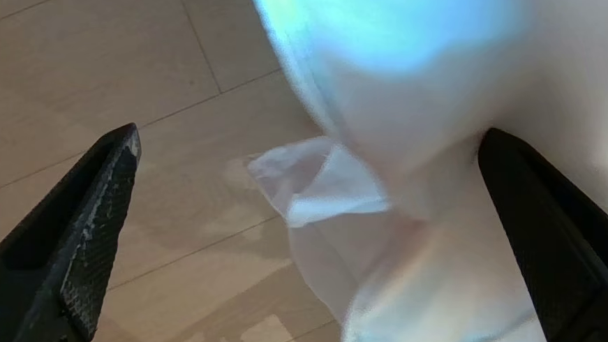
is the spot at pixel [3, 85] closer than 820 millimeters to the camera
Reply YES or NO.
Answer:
YES
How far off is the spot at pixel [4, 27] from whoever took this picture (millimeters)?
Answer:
I'd say 579 millimeters.
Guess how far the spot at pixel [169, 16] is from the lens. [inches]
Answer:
The depth is 24.8 inches.
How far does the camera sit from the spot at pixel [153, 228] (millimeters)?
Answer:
Close to 685 millimeters.
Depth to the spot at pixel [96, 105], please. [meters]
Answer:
0.628 meters, roughly.
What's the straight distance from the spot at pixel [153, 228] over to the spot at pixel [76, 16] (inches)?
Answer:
12.9 inches or so.
